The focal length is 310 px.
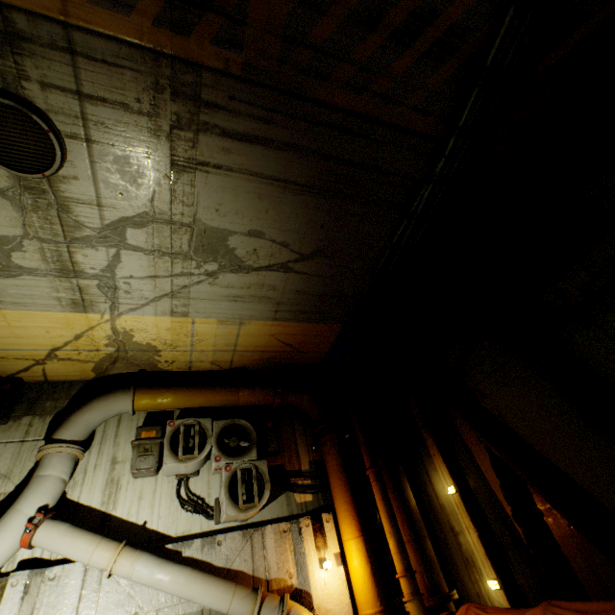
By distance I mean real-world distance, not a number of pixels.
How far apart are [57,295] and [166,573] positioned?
4.38m

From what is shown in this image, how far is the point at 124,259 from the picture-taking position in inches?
177

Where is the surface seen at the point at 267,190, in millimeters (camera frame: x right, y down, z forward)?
(-539, -1577, 4152)

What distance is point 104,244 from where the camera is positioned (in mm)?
4254

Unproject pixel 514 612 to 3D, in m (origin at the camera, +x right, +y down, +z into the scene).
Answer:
(2.44, 3.60, 3.63)

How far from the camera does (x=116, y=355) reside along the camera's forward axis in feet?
19.7

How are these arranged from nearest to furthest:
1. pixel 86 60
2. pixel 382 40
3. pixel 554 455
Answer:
pixel 86 60 → pixel 382 40 → pixel 554 455

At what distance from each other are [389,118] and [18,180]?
4.38 m

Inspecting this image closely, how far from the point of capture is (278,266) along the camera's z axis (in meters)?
5.17

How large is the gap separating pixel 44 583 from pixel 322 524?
4111 millimetres

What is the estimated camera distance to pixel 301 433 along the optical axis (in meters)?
7.02

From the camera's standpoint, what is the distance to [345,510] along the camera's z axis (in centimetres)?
562

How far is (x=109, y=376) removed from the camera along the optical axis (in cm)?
644

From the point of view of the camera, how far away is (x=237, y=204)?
4.21 meters

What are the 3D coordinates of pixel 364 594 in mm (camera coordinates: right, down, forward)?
(909, 4558, 4887)

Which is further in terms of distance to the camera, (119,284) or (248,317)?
(248,317)

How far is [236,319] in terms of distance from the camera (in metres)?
5.93

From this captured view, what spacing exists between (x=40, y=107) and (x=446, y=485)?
323 inches

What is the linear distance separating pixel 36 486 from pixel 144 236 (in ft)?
13.2

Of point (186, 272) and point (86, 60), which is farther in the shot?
point (186, 272)

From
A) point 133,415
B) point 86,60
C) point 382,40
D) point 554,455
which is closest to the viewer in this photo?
point 86,60

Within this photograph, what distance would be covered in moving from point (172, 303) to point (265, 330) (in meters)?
1.88

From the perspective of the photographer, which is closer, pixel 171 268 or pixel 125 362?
pixel 171 268
